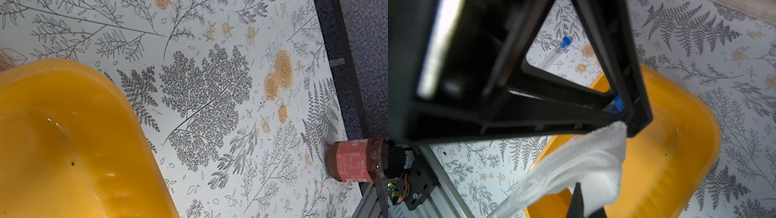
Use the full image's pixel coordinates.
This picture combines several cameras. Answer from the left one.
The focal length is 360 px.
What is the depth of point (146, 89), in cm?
31.1
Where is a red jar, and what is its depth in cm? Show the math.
Position in the image: (361, 161)
Edges: (361, 139), (365, 182)
Apparent span = sqrt((365 - 361)^2 + (182 - 139)^2) = 43 px
Physical span: about 5.6 cm
Depth = focal length * physical span / apparent span = 360 * 5.6 / 43 = 46.9 cm
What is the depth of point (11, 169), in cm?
22.9
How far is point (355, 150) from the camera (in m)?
0.495
